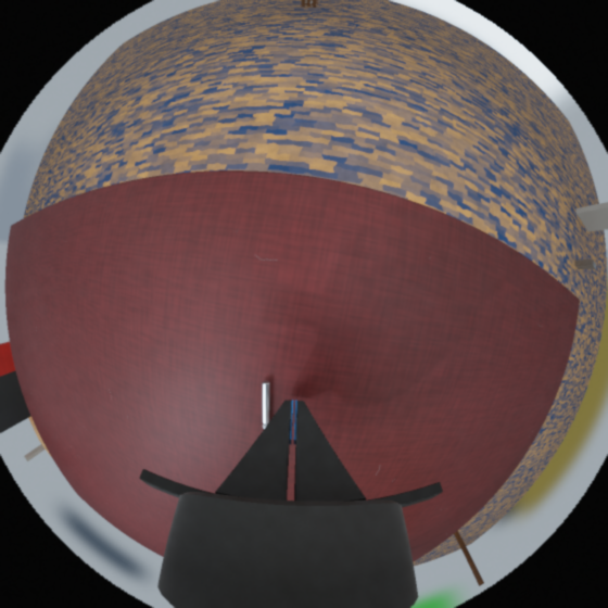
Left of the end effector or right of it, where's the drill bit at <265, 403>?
left

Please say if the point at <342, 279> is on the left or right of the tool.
right

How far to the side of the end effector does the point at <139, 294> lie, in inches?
left 4.1 in

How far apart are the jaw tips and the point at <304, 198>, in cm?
approx. 11.3 cm

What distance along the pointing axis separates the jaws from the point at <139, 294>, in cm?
approx. 2.8 cm

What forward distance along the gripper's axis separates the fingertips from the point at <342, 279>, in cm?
approx. 2.6 cm

